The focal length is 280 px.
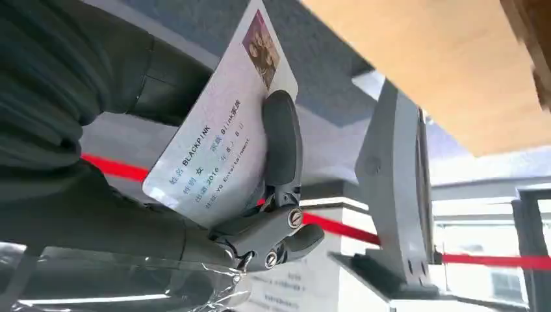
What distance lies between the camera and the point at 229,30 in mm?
1157

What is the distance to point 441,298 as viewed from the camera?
105.8 centimetres

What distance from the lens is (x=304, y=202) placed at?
3314 millimetres
